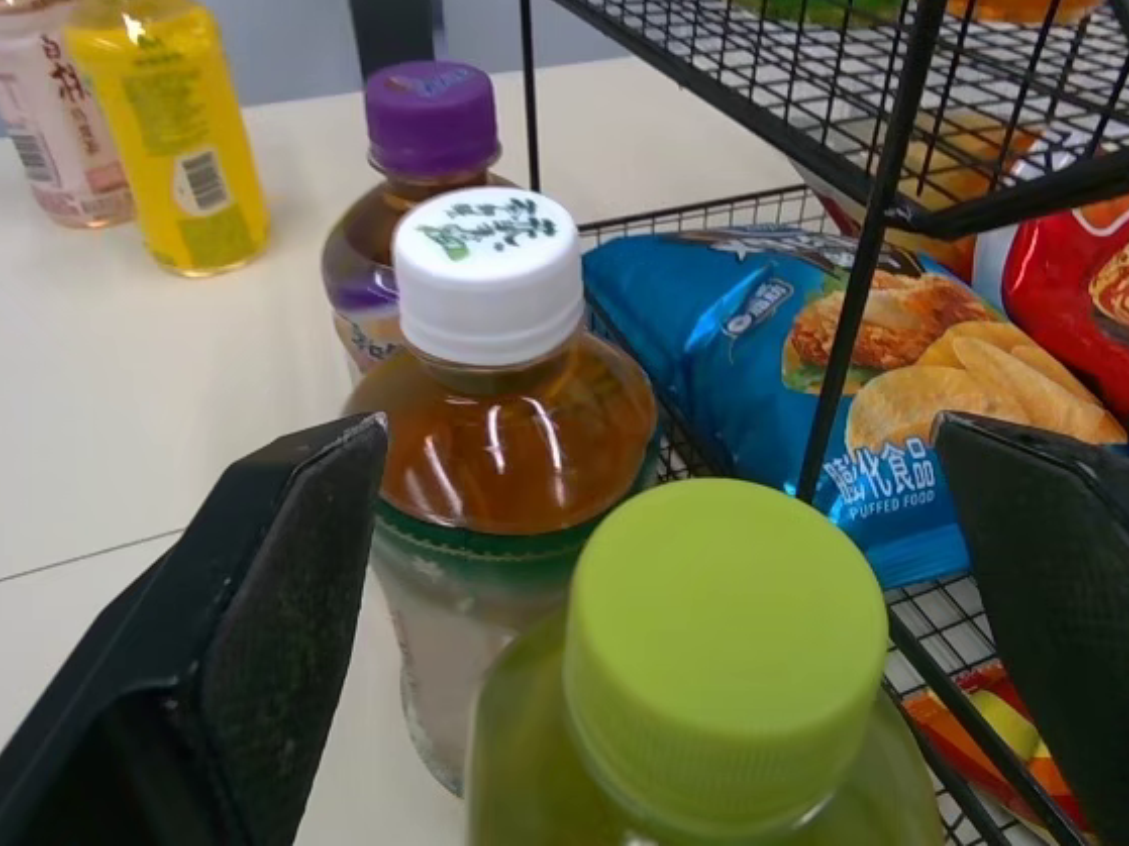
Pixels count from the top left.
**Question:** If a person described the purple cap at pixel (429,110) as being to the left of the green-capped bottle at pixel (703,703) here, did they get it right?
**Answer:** Yes

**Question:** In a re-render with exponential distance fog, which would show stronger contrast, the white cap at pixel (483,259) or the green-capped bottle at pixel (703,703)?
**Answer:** The green-capped bottle

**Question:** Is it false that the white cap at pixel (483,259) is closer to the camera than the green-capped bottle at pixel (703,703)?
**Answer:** Yes

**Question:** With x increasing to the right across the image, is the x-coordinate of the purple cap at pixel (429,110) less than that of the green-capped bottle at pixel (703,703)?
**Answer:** Yes

